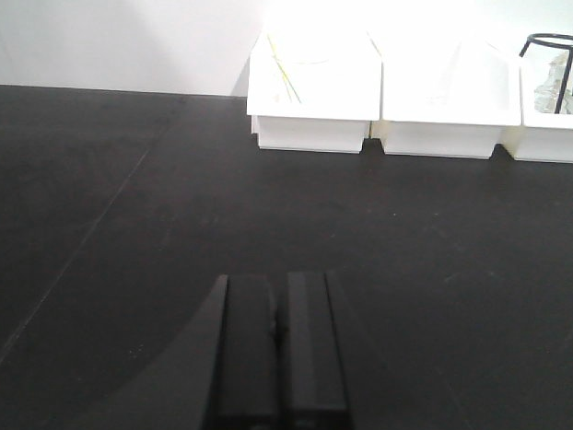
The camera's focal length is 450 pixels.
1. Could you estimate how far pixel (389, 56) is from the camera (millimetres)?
About 688 millimetres
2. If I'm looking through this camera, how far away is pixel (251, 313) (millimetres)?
About 99 millimetres
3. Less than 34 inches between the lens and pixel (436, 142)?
Yes
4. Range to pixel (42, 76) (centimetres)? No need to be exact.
About 74 centimetres
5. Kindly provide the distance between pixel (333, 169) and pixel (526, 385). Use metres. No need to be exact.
About 0.30 metres
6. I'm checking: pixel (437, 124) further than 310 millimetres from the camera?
Yes
